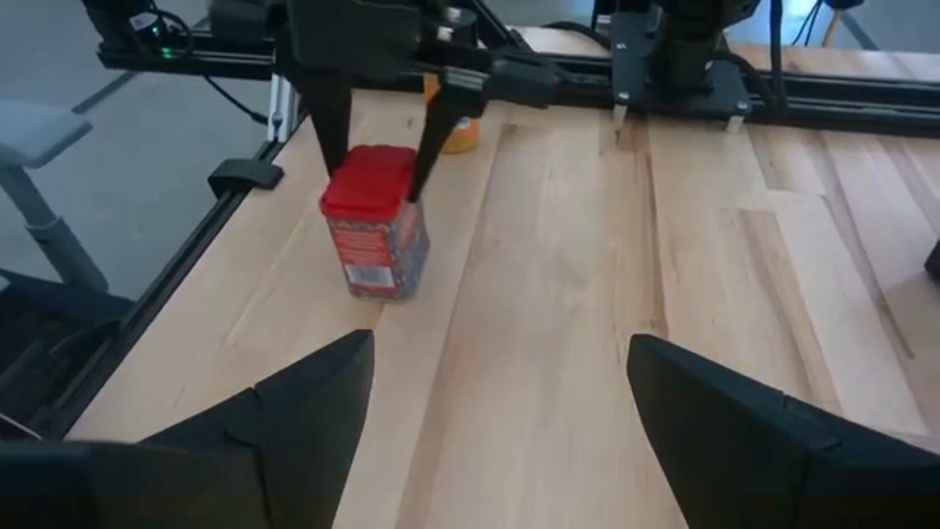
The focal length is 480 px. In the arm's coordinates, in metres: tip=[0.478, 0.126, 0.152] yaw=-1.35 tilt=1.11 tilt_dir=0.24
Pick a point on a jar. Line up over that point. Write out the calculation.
Jar: at (375, 221)
Where the gripper would land: below the picture
Error right in the picture ~ -0.065 m
Error up in the picture ~ 0.139 m
Picture right, in the arm's axes = (cos(yaw), sin(yaw)) = (cos(-1.35), sin(-1.35)) = (0.219, -0.976)
Picture up, in the arm's axes = (-sin(yaw), cos(yaw)) = (0.976, 0.219)
Move = error right * picture right + error up * picture up = -0.065 * (0.219, -0.976) + 0.139 * (0.976, 0.219) = (0.121, 0.094) m
Target = tip + move = (0.478, 0.126) + (0.121, 0.094) = (0.599, 0.220) m
Distance to move = sqrt(0.121**2 + 0.094**2) = 0.153 m
Already lined up (within 0.02 m)? 0.153 >= 0.02, so no
